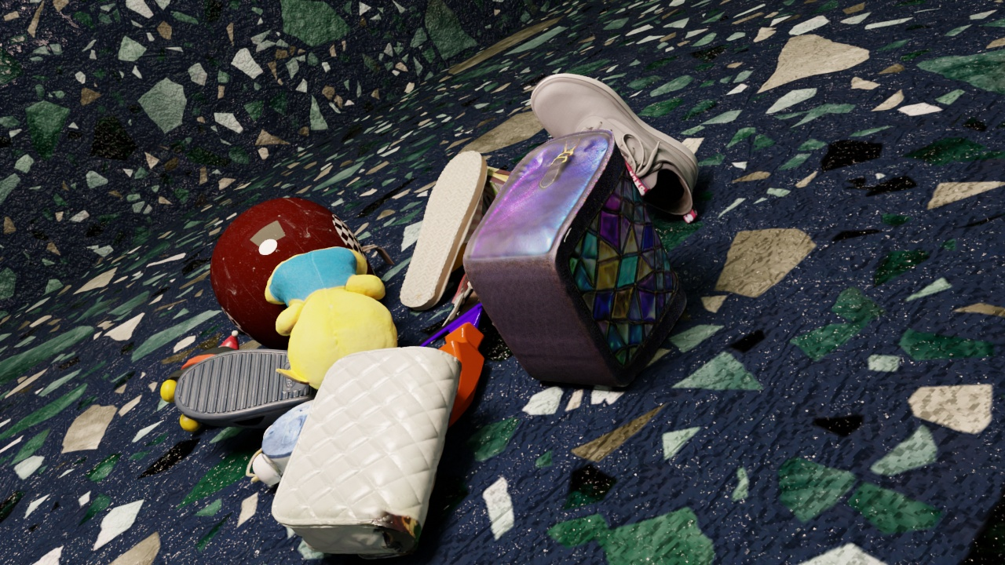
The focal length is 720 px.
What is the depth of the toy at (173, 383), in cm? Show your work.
Edges: (235, 330), (186, 431)
Actual span across the view ≈ 15.6 cm
Span in the image = √((235 - 186)² + (431 - 330)²) = 112 px
Depth = focal length · actual span / span in the image = 720 · 15.6 / 112 = 100.3 cm
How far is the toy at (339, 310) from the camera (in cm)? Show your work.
Edges: (284, 260), (319, 388)
Actual span across the view ≈ 16.1 cm
Span in the image = √((319 - 284)² + (388 - 260)²) = 133 px
Depth = focal length · actual span / span in the image = 720 · 16.1 / 133 = 87.2 cm
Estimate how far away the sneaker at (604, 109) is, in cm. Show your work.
Edges: (530, 97), (696, 212)
Actual span across the view ≈ 25.8 cm
Span in the image = √((696 - 530)² + (212 - 97)²) = 202 px
Depth = focal length · actual span / span in the image = 720 · 25.8 / 202 = 92.0 cm
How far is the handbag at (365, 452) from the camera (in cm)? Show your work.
Edges: (389, 348), (338, 554)
Actual span across the view ≈ 19.9 cm
Span in the image = √((389 - 338)² + (554 - 348)²) = 212 px
Depth = focal length · actual span / span in the image = 720 · 19.9 / 212 = 67.6 cm
